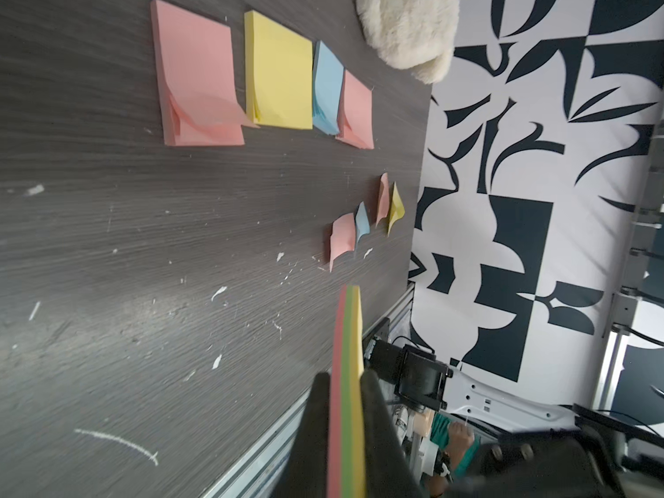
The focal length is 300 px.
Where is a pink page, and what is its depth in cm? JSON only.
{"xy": [204, 117], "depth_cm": 18.5}
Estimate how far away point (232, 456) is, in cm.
29.2
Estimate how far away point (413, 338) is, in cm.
87.3
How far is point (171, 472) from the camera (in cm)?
23.2
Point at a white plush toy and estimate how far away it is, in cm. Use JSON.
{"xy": [406, 6], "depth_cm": 33.5}
